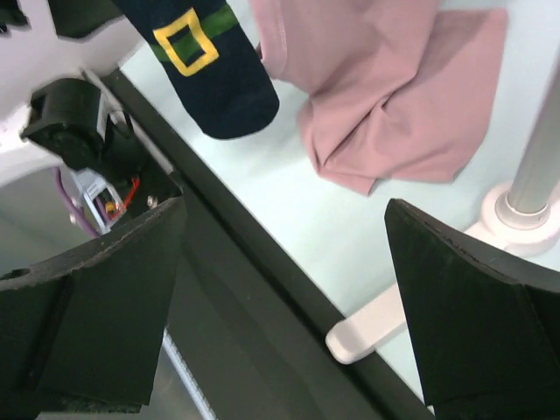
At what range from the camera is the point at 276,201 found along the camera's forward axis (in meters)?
0.422

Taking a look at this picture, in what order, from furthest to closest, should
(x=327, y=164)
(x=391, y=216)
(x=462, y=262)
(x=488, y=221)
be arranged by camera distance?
(x=327, y=164)
(x=488, y=221)
(x=391, y=216)
(x=462, y=262)

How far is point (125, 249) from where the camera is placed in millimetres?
106

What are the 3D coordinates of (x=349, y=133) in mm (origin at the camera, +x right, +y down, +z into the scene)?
(71, -63, 394)

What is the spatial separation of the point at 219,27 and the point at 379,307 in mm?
266

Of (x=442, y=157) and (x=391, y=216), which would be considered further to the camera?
(x=442, y=157)

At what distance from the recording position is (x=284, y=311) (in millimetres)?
350

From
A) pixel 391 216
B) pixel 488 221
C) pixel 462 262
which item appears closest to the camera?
pixel 462 262

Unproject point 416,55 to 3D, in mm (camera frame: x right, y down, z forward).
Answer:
(132, -134, 359)

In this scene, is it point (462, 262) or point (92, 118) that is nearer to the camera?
point (462, 262)

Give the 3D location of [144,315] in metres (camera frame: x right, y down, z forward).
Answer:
(-0.048, 0.043, 0.115)

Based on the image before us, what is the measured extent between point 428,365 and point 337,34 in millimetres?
305

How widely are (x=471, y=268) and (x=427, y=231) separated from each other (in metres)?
0.024

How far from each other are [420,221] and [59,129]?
39.0cm

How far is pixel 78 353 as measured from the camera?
84mm

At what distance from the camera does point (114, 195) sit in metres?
0.455

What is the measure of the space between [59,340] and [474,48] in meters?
0.464

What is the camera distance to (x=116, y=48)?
2.242ft

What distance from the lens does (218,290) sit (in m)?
0.385

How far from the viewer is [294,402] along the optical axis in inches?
11.93

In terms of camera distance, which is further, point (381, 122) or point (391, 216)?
point (381, 122)

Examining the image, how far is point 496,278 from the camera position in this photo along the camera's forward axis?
0.239 feet

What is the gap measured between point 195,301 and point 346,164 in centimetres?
22.8
